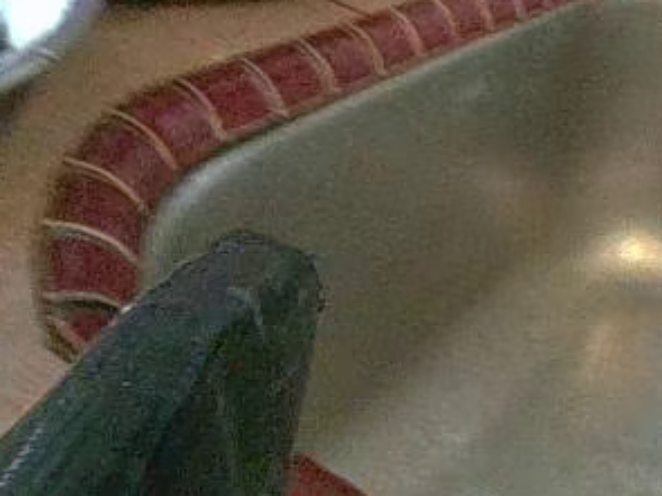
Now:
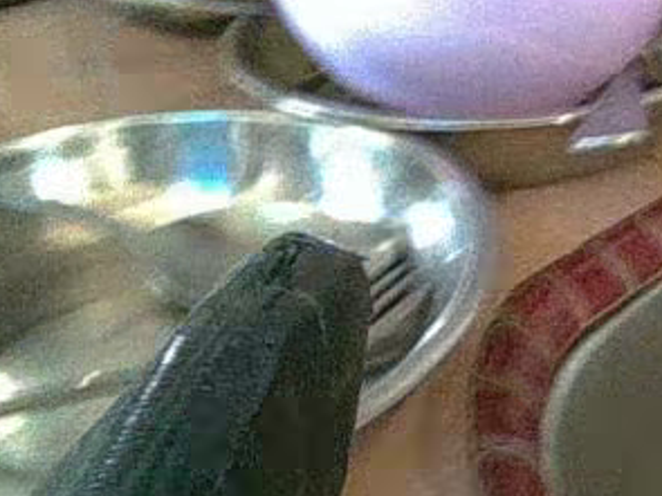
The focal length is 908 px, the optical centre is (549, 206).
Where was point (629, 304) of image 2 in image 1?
[277, 127]
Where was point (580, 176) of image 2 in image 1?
[238, 0]
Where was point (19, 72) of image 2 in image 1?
out of view
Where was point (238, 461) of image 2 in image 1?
on the gripper
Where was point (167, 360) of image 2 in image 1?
on the gripper
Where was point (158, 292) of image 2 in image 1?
out of view
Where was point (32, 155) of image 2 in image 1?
out of view
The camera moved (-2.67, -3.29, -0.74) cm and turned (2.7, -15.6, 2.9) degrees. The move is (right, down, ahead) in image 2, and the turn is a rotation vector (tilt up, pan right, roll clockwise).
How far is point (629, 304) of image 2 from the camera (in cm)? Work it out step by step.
Match in image 1: (277, 127)
Lens distortion: small
With the camera's turn undone = (277, 127) rotated by (-2.7, 15.6, -2.9) degrees = (530, 180)
Parallax in y = 180 − 304 = -124 px
Pixels from centre = 180 − 206 = -26 px
Depth = (focal length × move down − pixels from centre × move ahead) / parallax = (908 × (-3.29) − (-26) × (-0.74)) / (-124) = (-2987.32 − 19.24) / (-124) = -3006.56 / (-124) = 24.2 cm
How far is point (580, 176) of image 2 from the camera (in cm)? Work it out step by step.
Match in image 1: (238, 0)
Lens distortion: small
With the camera's turn undone = (238, 0) rotated by (-2.7, 15.6, -2.9) degrees = (490, 63)
Parallax in y = 63 − 176 = -113 px
Pixels from centre = 63 − 206 = -143 px
Depth = (focal length × move down − pixels from centre × move ahead) / parallax = (908 × (-3.29) − (-143) × (-0.74)) / (-113) = (-2987.32 − 105.82) / (-113) = -3093.14 / (-113) = 27.4 cm
